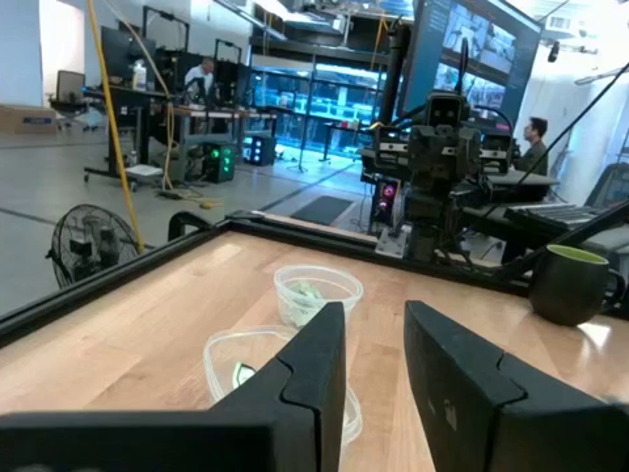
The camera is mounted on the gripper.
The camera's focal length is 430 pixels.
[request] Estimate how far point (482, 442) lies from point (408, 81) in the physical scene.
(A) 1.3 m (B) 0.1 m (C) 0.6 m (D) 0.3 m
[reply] A
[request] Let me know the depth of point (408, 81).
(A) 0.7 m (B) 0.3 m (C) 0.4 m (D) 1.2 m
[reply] D
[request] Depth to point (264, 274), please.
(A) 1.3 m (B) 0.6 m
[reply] B
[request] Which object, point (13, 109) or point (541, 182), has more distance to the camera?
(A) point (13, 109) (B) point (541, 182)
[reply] A
